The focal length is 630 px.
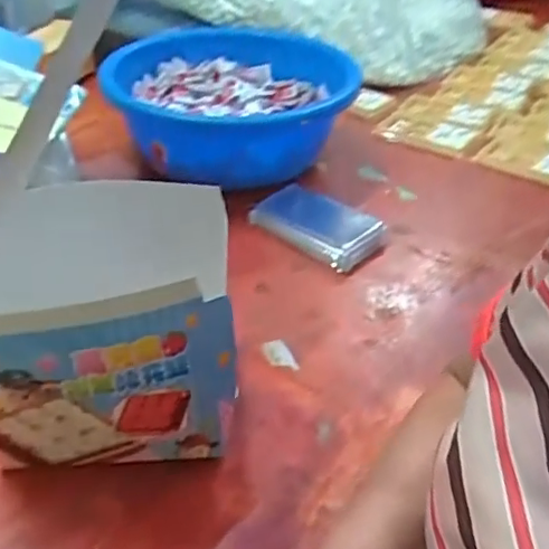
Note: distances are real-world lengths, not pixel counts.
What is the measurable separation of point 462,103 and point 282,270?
1.699 feet

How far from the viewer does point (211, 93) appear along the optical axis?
0.870 meters

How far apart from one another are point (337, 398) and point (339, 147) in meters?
0.453

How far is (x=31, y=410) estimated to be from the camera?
0.408 m

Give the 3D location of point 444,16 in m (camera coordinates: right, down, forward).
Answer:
(0.310, -0.474, 1.214)

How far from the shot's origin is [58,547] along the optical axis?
40.2 centimetres

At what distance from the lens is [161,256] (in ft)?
1.661

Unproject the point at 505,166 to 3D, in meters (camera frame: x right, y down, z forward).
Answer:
(0.306, -0.143, 0.872)

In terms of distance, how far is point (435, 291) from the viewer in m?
0.653

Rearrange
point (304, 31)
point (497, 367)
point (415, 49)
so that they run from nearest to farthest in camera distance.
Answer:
point (497, 367)
point (304, 31)
point (415, 49)

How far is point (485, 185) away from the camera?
0.816 meters

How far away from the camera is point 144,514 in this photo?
421 mm

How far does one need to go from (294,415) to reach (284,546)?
11.3 cm

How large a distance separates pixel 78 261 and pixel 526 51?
3.538ft

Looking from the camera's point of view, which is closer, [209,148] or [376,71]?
[209,148]

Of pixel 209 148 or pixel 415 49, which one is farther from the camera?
pixel 415 49

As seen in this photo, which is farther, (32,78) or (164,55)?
(164,55)

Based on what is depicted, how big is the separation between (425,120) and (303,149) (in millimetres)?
292

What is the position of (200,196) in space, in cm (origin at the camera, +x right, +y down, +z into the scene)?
(-5.9, -6.1, 49.7)

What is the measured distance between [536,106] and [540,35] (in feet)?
1.289

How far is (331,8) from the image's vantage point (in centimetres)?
107.9

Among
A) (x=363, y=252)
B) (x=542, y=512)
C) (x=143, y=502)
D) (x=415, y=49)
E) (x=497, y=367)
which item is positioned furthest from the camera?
(x=415, y=49)

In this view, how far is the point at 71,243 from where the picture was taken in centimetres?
47.1
